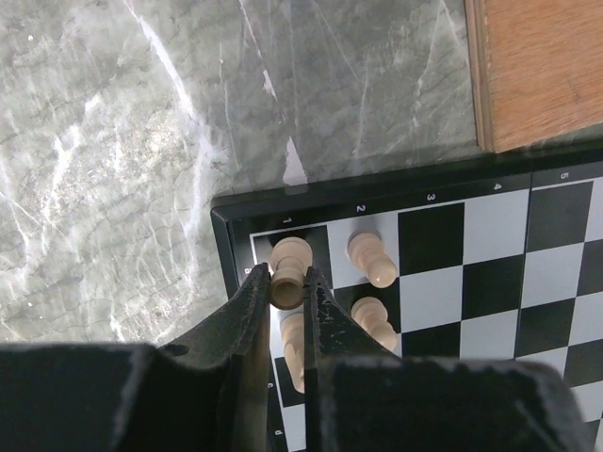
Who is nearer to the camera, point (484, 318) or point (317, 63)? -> point (317, 63)
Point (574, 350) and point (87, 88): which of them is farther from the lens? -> point (574, 350)
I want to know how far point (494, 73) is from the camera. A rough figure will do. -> roughly 164 mm
